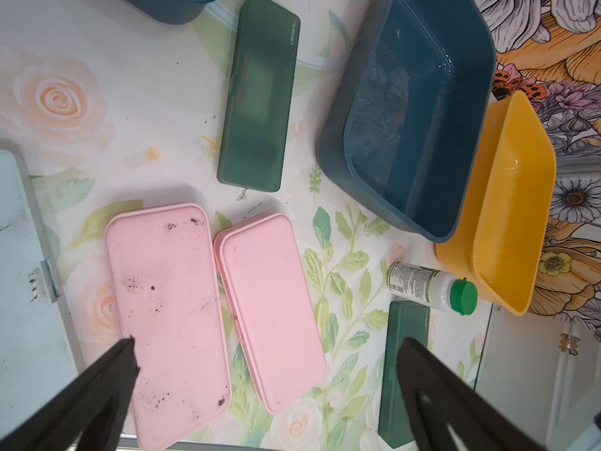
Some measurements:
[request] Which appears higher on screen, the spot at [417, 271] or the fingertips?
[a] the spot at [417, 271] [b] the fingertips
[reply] a
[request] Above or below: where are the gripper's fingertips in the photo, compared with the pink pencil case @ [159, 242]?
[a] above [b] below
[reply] b
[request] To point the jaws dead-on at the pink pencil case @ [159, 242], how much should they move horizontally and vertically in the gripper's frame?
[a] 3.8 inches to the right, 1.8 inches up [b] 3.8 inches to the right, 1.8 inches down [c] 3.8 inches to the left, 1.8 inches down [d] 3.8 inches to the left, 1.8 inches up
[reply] c
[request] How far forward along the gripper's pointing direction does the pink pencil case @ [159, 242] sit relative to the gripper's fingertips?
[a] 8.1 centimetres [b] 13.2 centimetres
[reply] b
